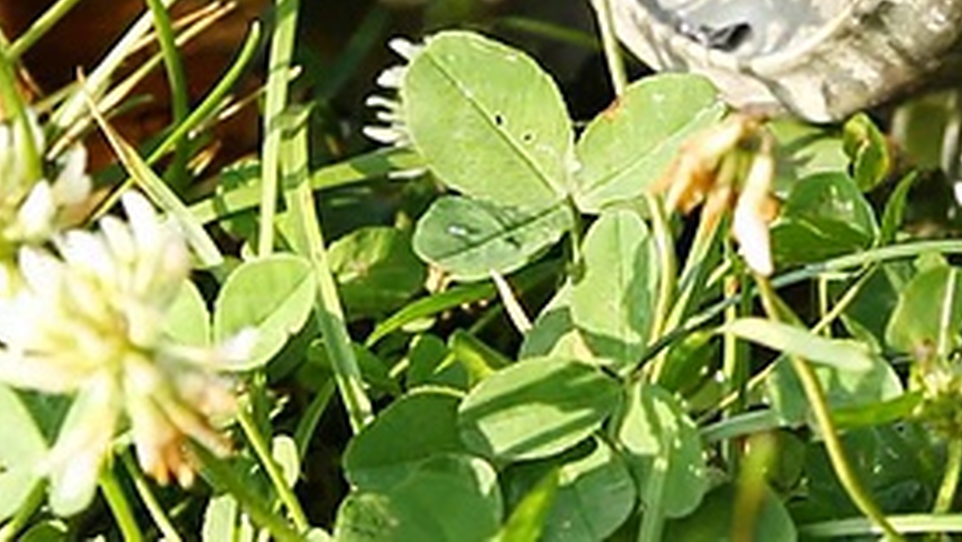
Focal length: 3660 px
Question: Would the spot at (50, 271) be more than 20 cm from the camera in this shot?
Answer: Yes

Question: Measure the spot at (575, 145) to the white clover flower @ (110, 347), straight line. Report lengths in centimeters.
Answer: 10.4 cm

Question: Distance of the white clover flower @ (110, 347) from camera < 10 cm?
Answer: No

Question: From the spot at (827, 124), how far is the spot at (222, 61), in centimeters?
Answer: 9.6 cm

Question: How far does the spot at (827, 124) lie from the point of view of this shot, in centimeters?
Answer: 49.2 cm

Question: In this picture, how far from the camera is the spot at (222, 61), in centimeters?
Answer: 52.9 cm

